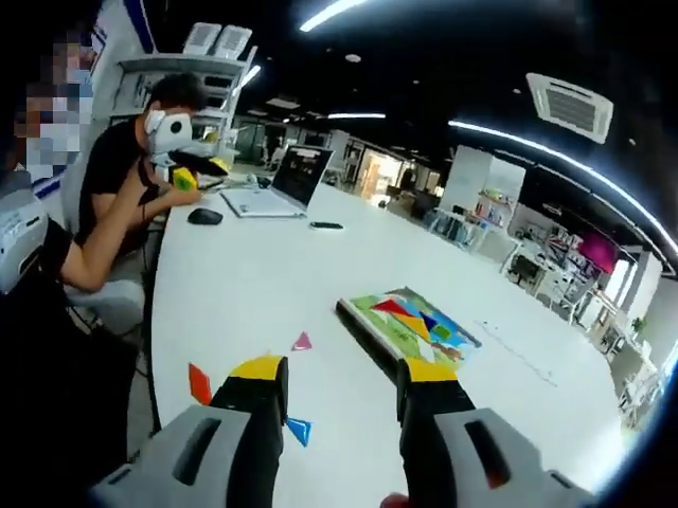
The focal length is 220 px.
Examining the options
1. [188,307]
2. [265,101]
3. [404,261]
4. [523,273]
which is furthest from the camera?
[265,101]

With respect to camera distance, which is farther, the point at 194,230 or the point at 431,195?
the point at 431,195

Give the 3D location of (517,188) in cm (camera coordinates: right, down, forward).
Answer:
(304.0, -115.3, 287.1)

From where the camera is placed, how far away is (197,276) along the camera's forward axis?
322 mm

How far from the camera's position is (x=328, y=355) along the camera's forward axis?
0.879 feet

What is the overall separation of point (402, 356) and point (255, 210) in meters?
0.605

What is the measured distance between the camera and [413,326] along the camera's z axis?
1.081ft

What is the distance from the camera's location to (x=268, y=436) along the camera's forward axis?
0.188ft

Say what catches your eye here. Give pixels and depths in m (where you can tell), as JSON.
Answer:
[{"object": "blue triangle", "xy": [299, 430], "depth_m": 0.165}, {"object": "mouse", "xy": [206, 216], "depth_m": 0.508}, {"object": "seated person", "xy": [132, 201]}, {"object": "small pink triangle", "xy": [303, 341], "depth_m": 0.277}, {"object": "laptop", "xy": [281, 180], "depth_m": 0.914}, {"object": "pattern sheet", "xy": [408, 329], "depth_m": 0.320}]

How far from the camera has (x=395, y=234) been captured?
91.1cm

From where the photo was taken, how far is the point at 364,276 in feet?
1.619

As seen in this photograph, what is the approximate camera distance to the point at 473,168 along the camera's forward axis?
421.8 centimetres

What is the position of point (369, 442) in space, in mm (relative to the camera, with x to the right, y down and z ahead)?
(28, 190, 166)

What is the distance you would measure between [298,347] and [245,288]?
14.1 cm

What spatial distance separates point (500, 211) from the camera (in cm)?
305.7

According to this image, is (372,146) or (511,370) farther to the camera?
(372,146)

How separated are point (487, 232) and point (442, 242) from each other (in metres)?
1.034

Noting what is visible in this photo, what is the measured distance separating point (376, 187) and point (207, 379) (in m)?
5.565
